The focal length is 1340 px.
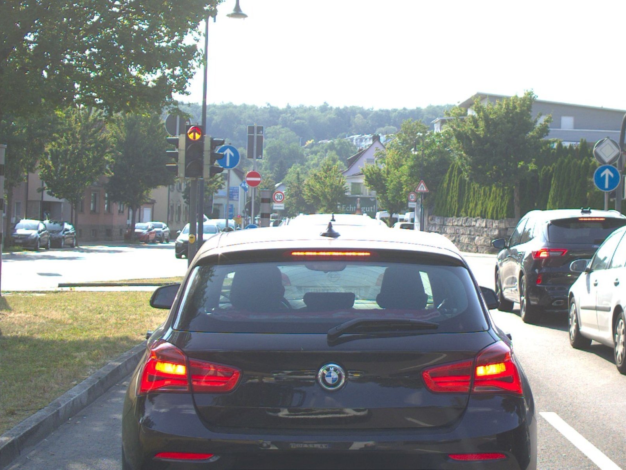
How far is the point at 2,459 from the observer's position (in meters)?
7.70

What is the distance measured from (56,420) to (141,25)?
10.1 m

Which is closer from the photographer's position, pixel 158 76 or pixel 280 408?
pixel 280 408

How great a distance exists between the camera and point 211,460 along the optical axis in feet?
16.8

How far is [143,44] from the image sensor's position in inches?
639

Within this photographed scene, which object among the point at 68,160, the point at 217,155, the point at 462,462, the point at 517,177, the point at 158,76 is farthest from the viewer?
the point at 68,160

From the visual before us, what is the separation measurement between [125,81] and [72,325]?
3.16m

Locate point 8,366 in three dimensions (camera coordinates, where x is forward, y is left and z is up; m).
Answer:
(12.28, 2.78, -1.19)

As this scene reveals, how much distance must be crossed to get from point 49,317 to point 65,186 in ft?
200

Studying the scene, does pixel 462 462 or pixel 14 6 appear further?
pixel 14 6

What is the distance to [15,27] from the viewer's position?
15.2m

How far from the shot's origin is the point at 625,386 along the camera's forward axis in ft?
39.8

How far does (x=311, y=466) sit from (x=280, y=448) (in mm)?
136

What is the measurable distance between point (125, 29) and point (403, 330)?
11.7 meters

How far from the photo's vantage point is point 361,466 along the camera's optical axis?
505cm

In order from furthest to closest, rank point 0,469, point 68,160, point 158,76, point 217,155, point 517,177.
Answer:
point 68,160 > point 517,177 > point 217,155 > point 158,76 > point 0,469

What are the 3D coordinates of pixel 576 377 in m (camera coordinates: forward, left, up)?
(12.68, -2.50, -1.34)

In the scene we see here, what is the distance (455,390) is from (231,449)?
90 centimetres

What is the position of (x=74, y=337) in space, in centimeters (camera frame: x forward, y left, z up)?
(1513, 268, -115)

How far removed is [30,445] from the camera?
8248 millimetres

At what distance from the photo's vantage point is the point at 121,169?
262 feet

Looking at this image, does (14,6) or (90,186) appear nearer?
(14,6)

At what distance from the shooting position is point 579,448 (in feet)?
29.0
